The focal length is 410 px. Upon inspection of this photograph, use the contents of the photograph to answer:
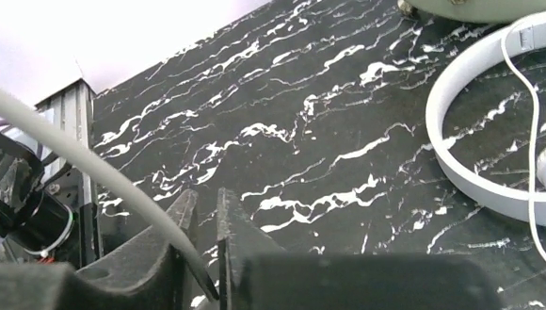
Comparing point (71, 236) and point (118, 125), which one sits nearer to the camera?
point (71, 236)

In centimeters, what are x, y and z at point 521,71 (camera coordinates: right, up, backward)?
(23.2, 7.9, -40.7)

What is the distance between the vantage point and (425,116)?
40.7 centimetres

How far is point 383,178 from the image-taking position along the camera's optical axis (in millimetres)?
377

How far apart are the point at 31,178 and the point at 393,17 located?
0.45 m

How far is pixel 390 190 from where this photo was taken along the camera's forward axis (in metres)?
0.37

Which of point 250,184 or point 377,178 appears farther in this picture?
point 250,184

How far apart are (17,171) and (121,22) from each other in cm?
35.4

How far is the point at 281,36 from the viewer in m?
0.57

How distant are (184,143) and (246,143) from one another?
0.08 metres

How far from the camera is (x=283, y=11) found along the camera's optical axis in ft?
2.01

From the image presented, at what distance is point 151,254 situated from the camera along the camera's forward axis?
8.1 cm

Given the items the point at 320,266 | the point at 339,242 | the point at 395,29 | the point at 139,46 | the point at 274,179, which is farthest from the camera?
the point at 139,46

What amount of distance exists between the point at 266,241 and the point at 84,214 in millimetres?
436

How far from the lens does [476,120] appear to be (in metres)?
0.39

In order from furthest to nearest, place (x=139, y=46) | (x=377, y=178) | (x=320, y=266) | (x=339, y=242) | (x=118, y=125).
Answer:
(x=139, y=46) > (x=118, y=125) > (x=377, y=178) > (x=339, y=242) > (x=320, y=266)

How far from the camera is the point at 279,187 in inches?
15.98

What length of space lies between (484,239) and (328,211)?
0.12 meters

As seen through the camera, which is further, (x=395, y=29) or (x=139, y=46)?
(x=139, y=46)

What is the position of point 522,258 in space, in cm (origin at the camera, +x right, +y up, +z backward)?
(17.2, -7.2, -30.3)

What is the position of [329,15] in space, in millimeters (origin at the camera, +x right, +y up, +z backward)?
(76, 190, -565)

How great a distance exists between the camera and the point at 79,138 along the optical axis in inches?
22.59

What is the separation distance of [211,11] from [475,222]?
1.720ft
